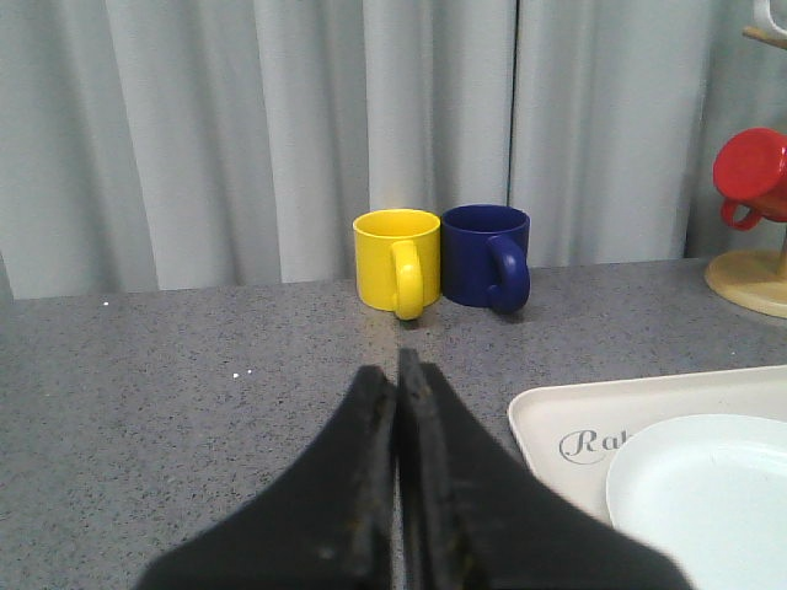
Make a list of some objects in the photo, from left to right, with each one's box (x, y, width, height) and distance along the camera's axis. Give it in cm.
- gray curtain: [0, 0, 787, 297], 61.1 cm
- yellow mug: [353, 209, 87, 111], 56.1 cm
- blue mug: [440, 204, 90, 109], 57.2 cm
- beige tray: [508, 365, 279, 157], 41.8 cm
- white plate: [606, 414, 181, 176], 36.7 cm
- red mug: [713, 128, 74, 102], 51.7 cm

